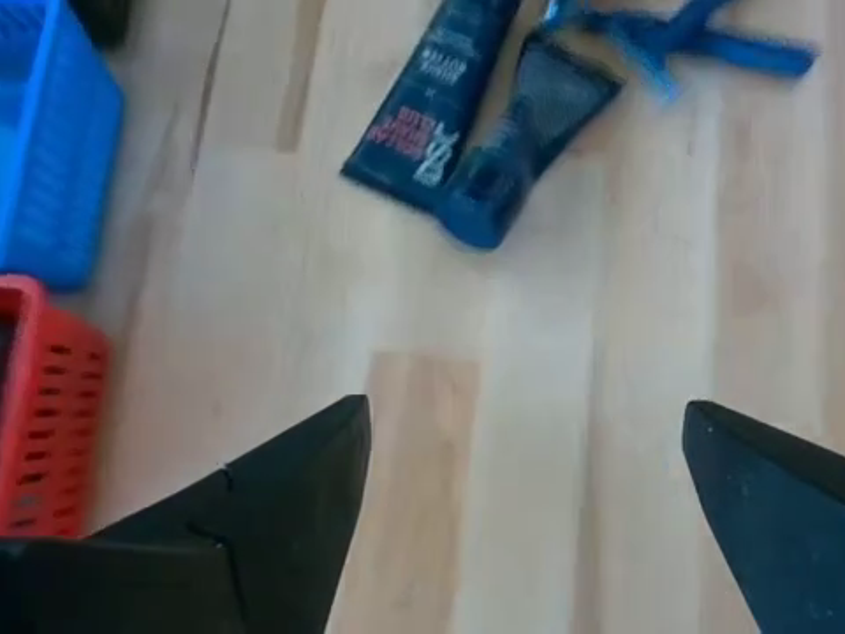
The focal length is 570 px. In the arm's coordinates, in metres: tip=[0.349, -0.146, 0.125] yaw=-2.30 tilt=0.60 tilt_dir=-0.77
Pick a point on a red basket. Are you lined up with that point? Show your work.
Red basket: pixel (62, 405)
Where the gripper would land, going straight down: (491, 447)
Error right in the image ≈ -0.164 m
Error up in the image ≈ 0.013 m
Image right, in the arm's axes = (cos(yaw), sin(yaw)) = (cos(-2.30), sin(-2.30)) = (-0.666, -0.746)
Image up, in the arm's axes = (-sin(yaw), cos(yaw)) = (0.746, -0.666)
Move = error right × image right + error up × image up = -0.164 × (-0.666, -0.746) + 0.013 × (0.746, -0.666) = (0.119, 0.114) m
New position = tip + move = (0.349, -0.146) + (0.119, 0.114) = (0.468, -0.032) m
Length of the move = √(0.119² + 0.114²) = 0.165 m
Lined up (within 0.02 m)? 0.165 ≥ 0.02, so no
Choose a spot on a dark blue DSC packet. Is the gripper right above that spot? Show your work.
Dark blue DSC packet: pixel (407, 150)
Where the gripper would land, going straight down: (491, 447)
Error right in the image ≈ -0.036 m
Error up in the image ≈ 0.120 m
Image right, in the arm's axes = (cos(yaw), sin(yaw)) = (cos(-2.30), sin(-2.30)) = (-0.666, -0.746)
Image up, in the arm's axes = (-sin(yaw), cos(yaw)) = (0.746, -0.666)
Move = error right × image right + error up × image up = -0.036 × (-0.666, -0.746) + 0.120 × (0.746, -0.666) = (0.113, -0.053) m
New position = tip + move = (0.349, -0.146) + (0.113, -0.053) = (0.462, -0.199) m
Length of the move = √(0.113² + (-0.053)²) = 0.125 m
Lined up (within 0.02 m)? 0.125 ≥ 0.02, so no
